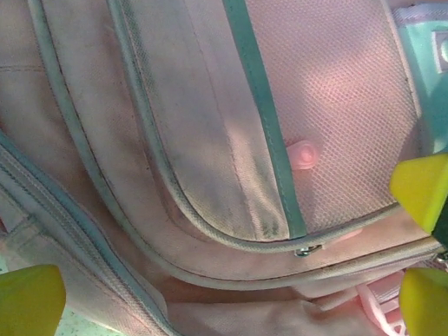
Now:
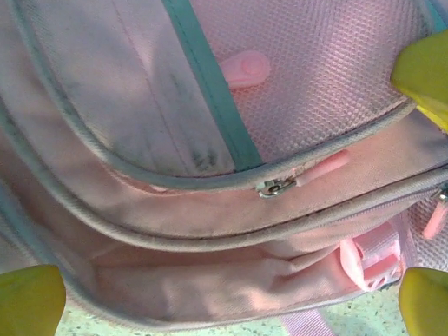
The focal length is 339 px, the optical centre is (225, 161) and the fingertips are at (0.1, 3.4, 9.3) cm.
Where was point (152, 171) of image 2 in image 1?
[230, 235]
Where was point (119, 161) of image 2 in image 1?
[206, 226]
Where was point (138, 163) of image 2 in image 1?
[221, 229]
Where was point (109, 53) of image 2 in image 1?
[205, 129]
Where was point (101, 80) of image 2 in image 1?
[197, 153]
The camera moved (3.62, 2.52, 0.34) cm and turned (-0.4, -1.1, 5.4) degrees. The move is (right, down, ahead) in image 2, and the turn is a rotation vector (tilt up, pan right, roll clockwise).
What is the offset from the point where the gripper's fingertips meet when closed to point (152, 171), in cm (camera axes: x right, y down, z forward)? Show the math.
Match in image 1: (230, 235)
Lens distortion: small
With the camera's turn undone = (230, 235) rotated by (0.4, 1.1, -5.4) degrees = (243, 231)
Parallax in x = 243 - 152 = 91 px
Pixels from centre = 243 - 225 = 18 px
Depth = (focal length * move right - pixels from centre * move ahead) / parallax = (339 * 3.62 - 18 * 0.34) / 91 = (1227.18 - 6.12) / 91 = 1221.06 / 91 = 13.4 cm
Right of the camera = (x - centre x) * depth / focal length = (152 - 225) * 13.4 / 339 = -2.9 cm
Down from the camera = (y - centre y) * depth / focal length = (171 - 161) * 13.4 / 339 = 0.4 cm
From the fingertips = (right, down, depth) - fingertips = (-2.9, 0.4, 13.4) - (0.1, 3.4, 9.3) = (-3.0, -3.0, 4.1) cm
Between the fingers? no
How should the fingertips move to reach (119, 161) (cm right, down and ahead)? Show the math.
Match in image 1: (206, 226)
Lens distortion: small
With the camera's turn undone = (206, 226) rotated by (0.4, 1.1, -5.4) degrees = (219, 225)
Parallax in x = 219 - 119 = 100 px
Pixels from centre = 219 - 225 = -6 px
Depth = (focal length * move right - pixels from centre * move ahead) / parallax = (339 * 3.62 - (-6) * 0.34) / 100 = (1227.18 - (-2.04)) / 100 = 1229.22 / 100 = 12.3 cm
Right of the camera = (x - centre x) * depth / focal length = (119 - 225) * 12.3 / 339 = -3.8 cm
Down from the camera = (y - centre y) * depth / focal length = (161 - 161) * 12.3 / 339 = 0.0 cm
From the fingertips = (right, down, depth) - fingertips = (-3.8, 0.0, 12.3) - (0.1, 3.4, 9.3) = (-3.9, -3.4, 3.0) cm
Between the fingers? no
